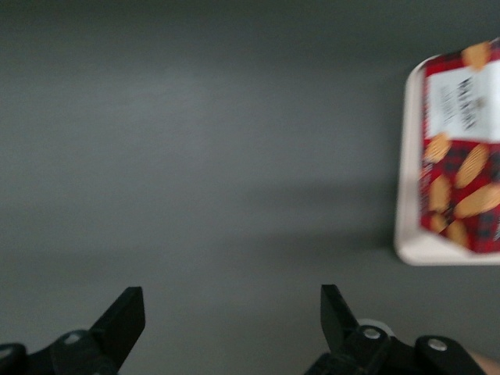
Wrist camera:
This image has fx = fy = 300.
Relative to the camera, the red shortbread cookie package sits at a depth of 31.7 centimetres.
